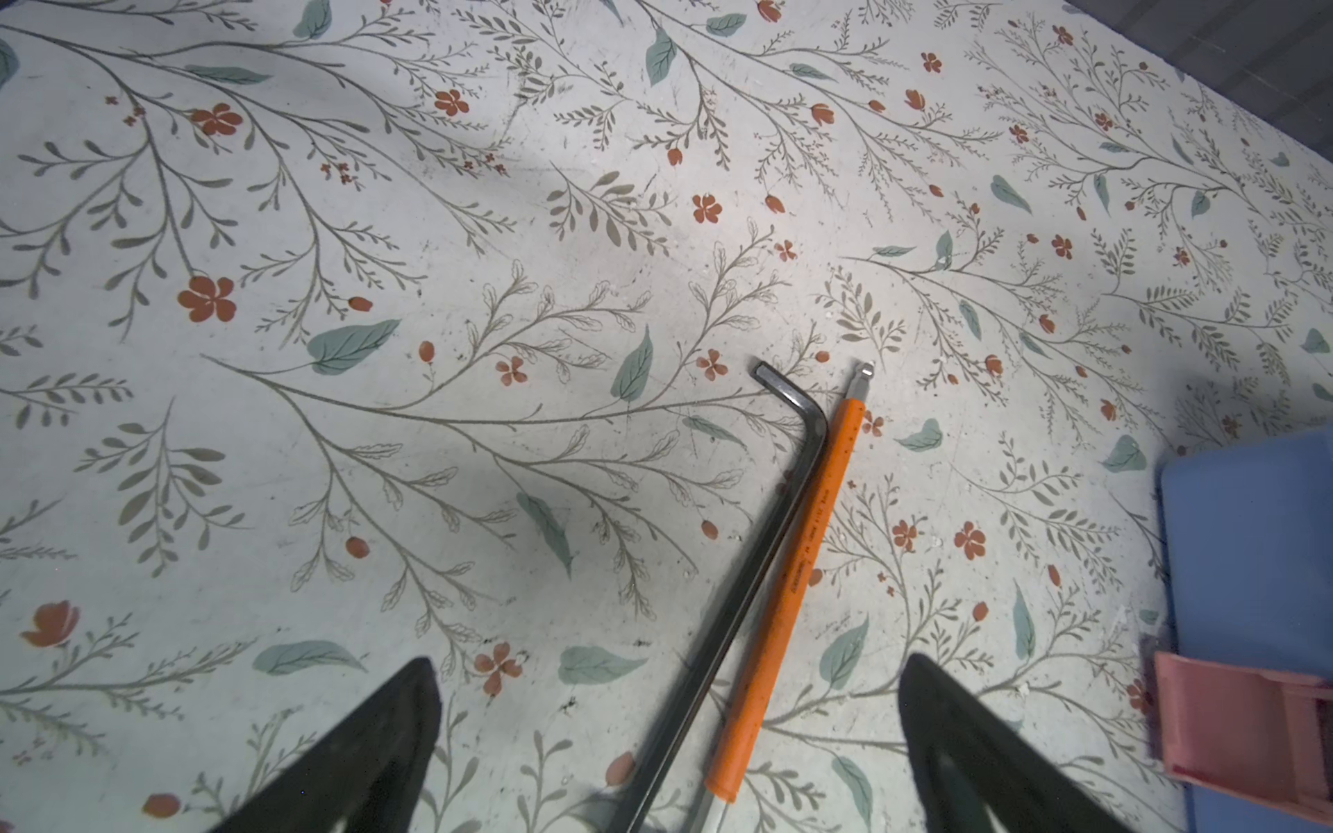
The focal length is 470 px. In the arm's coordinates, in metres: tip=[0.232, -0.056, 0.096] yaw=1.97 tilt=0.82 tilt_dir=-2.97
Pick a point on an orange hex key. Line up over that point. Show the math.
Orange hex key: at (800, 570)
Where the gripper would land: (609, 640)
Error right in the picture: about 0.074 m
Error up in the picture: about 0.023 m
Picture right, in the arm's axes = (cos(yaw), sin(yaw)) = (cos(1.97), sin(1.97)) = (-0.389, 0.921)
Picture up, in the arm's axes = (-sin(yaw), cos(yaw)) = (-0.921, -0.389)
Move = error right * picture right + error up * picture up = 0.074 * (-0.389, 0.921) + 0.023 * (-0.921, -0.389) = (-0.050, 0.059) m
New position = tip + move = (0.232, -0.056) + (-0.050, 0.059) = (0.182, 0.003) m
Distance to move = sqrt((-0.050)^2 + 0.059^2) = 0.077 m
Lined up already (within 0.02 m)? 0.077 >= 0.02, so no
